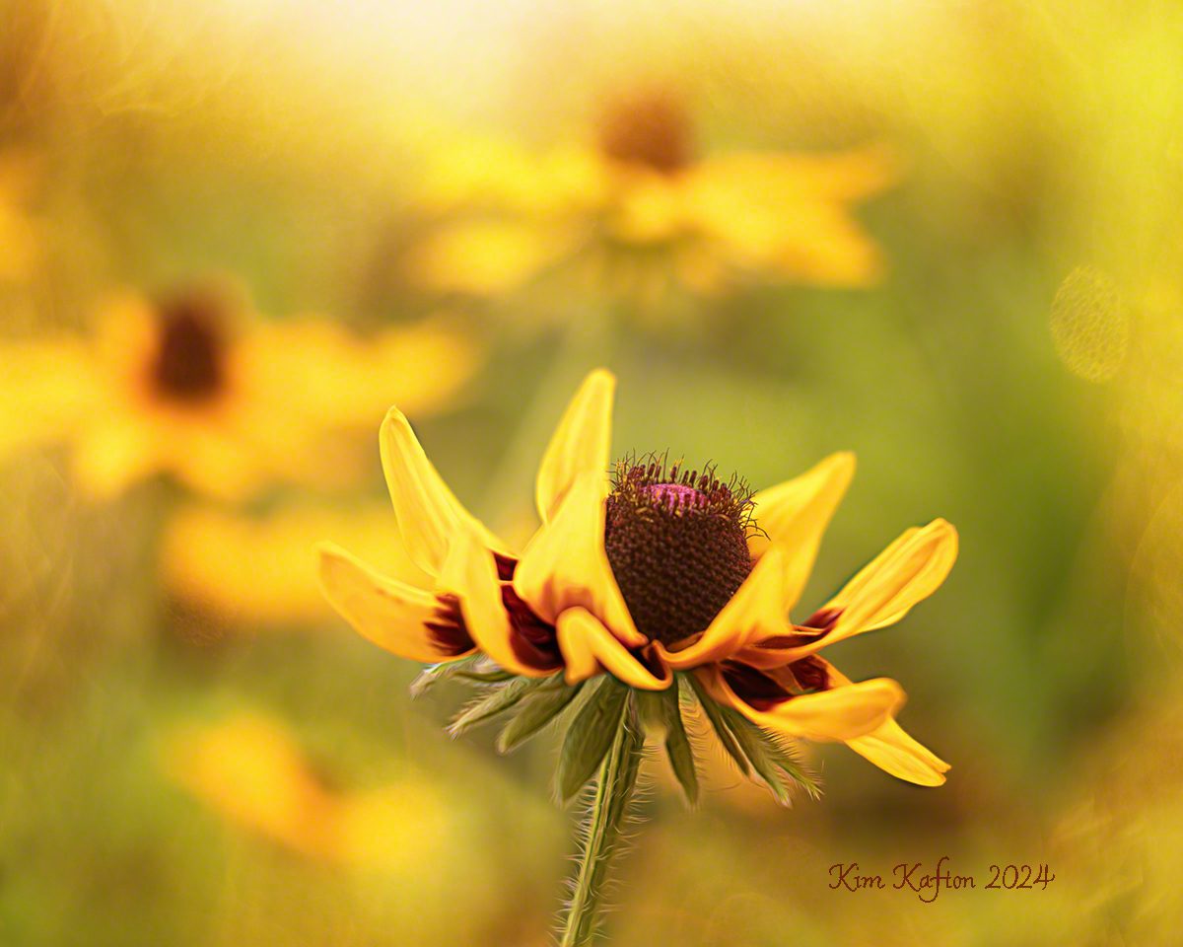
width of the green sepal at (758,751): 0.5cm
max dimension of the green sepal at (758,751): 1.6cm
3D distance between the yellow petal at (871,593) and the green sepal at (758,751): 2.6cm
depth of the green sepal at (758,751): 15.7cm
